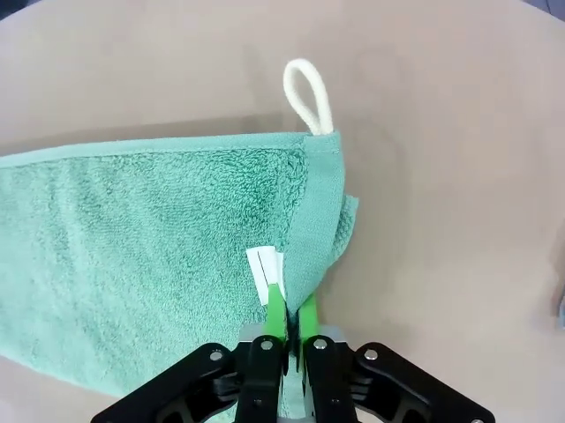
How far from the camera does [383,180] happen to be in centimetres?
15.9

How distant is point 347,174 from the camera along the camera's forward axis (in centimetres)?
15.9

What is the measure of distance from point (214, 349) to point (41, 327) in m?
0.165

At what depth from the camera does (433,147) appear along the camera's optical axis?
154mm

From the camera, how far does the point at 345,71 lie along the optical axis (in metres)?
0.146

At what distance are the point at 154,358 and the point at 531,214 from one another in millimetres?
249

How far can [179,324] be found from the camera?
0.159 m

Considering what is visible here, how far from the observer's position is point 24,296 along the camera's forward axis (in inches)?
6.43

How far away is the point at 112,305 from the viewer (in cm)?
16.0

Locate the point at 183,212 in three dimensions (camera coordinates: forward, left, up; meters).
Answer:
(0.145, 0.047, 0.002)

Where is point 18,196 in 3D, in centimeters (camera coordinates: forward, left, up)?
(14.8, 16.2, 1.3)

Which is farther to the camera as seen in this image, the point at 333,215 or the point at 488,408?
the point at 488,408

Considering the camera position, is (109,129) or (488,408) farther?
(488,408)

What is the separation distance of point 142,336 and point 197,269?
0.058 meters

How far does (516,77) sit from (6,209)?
1.069ft

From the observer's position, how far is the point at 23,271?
15.9 cm

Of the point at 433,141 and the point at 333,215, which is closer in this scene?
the point at 333,215

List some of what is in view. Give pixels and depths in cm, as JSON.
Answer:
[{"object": "small white tag", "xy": [264, 273], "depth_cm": 14.0}]
